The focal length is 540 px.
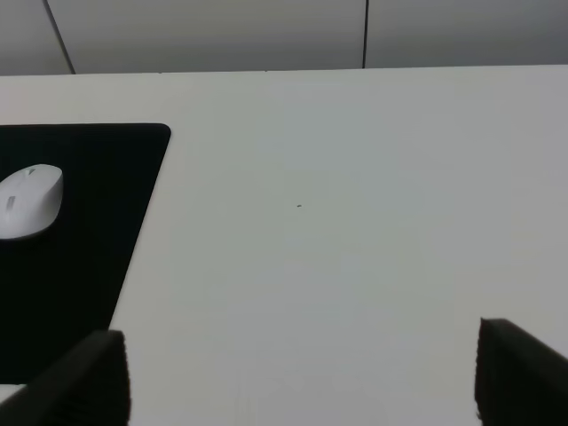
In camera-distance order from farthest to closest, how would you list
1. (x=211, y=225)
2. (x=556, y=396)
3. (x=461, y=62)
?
(x=461, y=62), (x=211, y=225), (x=556, y=396)

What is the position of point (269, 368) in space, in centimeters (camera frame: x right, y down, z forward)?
(-1.3, 11.6, 40.8)

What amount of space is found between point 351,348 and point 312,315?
0.041 metres

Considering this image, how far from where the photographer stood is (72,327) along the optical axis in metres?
0.436

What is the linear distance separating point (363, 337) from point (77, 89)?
1.552 feet

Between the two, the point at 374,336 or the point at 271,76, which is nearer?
the point at 374,336

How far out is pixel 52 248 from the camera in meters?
0.493

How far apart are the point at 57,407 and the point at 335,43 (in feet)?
2.325

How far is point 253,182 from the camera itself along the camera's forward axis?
543 millimetres

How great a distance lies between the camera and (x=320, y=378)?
0.401 metres

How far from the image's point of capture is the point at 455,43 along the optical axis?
731 millimetres

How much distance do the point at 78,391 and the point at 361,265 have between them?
1.269ft

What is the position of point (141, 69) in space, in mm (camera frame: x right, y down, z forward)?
(-206, -205, 774)

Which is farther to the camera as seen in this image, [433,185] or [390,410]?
[433,185]

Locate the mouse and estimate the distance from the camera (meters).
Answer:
(28,201), 0.495 meters

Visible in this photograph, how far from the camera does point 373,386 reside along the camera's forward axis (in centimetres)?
39.6

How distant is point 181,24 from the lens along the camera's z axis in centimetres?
72.4

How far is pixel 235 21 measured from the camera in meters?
0.719
